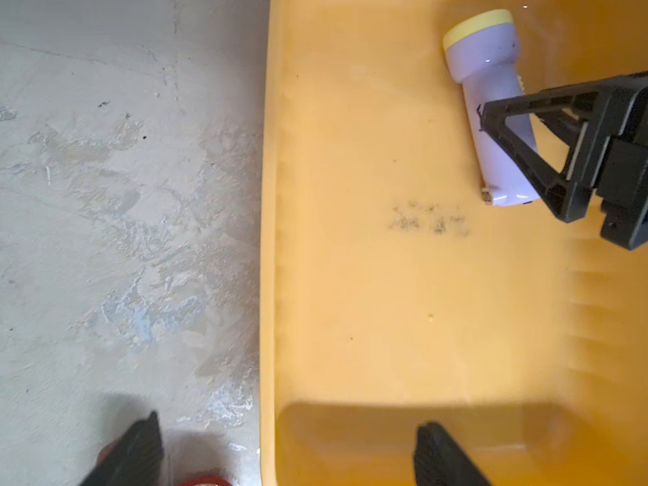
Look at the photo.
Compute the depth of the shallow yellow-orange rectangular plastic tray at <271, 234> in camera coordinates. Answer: Depth: 8.7 inches.
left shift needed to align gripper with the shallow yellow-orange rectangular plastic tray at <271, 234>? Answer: yes
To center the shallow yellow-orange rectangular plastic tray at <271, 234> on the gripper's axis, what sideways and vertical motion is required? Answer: Move the gripper 0.5 inches to the left and 0.9 inches down.
